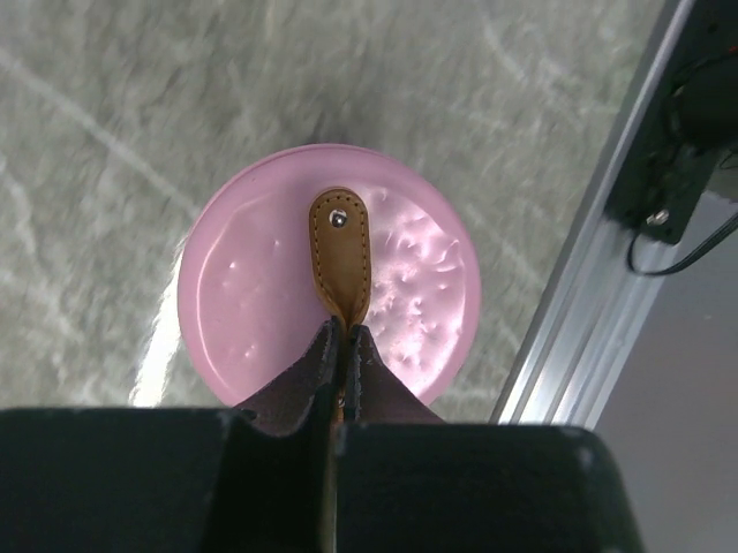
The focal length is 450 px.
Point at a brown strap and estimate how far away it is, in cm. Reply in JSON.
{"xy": [339, 221], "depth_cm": 14.3}
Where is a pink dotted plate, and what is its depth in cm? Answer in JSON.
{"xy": [251, 313], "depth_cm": 15.0}
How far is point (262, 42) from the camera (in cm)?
27.6
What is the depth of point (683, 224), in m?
0.348
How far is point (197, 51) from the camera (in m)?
0.270
